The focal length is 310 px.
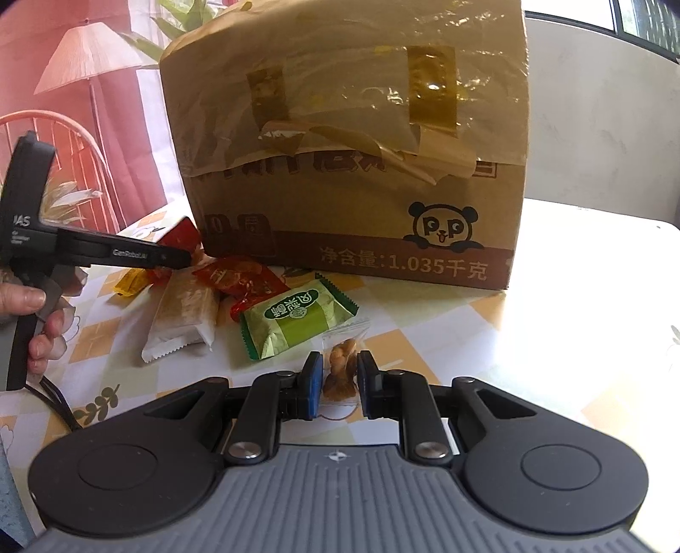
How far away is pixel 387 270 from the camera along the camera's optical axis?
24.2cm

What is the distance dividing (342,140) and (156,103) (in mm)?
567

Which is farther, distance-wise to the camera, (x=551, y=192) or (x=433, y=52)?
(x=551, y=192)

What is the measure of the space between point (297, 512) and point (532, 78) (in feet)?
4.97

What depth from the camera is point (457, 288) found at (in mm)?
226

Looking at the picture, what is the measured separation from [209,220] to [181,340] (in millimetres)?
132

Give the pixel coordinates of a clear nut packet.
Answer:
(340, 369)

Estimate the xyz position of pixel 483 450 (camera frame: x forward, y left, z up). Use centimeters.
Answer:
(5.4, -3.0, -3.5)

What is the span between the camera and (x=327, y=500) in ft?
0.14

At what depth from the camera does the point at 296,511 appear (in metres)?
0.04

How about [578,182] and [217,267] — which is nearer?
[217,267]

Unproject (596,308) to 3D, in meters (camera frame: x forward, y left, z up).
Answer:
(0.180, -0.196, -0.021)

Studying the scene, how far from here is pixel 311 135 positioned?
196mm

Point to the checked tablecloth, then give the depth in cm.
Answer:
(553,340), 16.7 cm

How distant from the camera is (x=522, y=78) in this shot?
0.427 ft

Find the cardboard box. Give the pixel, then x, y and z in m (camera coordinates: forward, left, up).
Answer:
(349, 140), at (0.188, -0.008, 0.090)

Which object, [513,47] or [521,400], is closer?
[521,400]

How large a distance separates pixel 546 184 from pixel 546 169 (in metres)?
0.07

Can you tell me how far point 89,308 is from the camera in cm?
27.2

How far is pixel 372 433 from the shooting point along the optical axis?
0.14 metres
